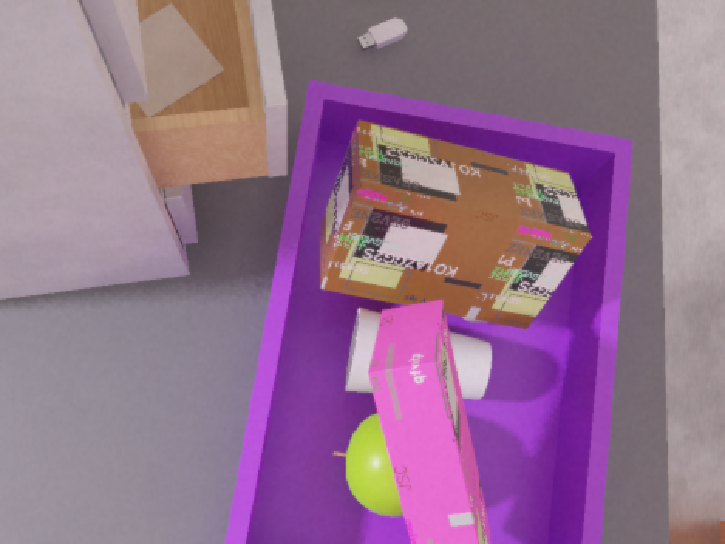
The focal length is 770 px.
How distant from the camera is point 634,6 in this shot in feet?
2.450

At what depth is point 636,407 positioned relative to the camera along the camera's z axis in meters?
0.642

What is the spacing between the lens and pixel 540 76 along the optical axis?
71.7 centimetres

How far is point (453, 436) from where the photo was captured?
16.47 inches

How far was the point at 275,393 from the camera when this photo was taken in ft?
2.010

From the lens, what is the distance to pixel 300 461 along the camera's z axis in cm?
60.0

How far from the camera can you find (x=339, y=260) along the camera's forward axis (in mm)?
510

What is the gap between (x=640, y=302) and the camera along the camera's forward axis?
0.668 metres
